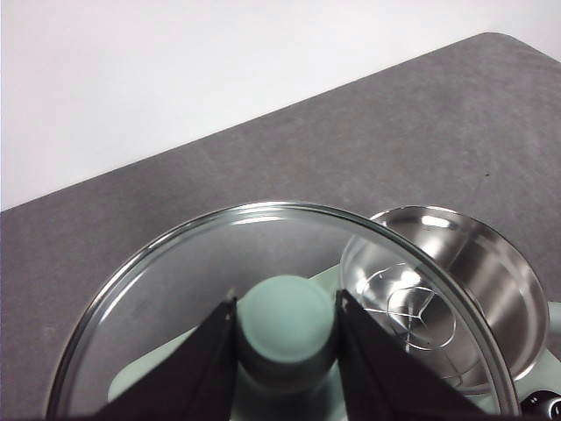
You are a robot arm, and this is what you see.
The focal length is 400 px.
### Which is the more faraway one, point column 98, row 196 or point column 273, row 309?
Point column 98, row 196.

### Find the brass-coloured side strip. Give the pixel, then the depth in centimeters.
Not found.

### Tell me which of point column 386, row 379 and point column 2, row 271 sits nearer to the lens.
Point column 386, row 379.

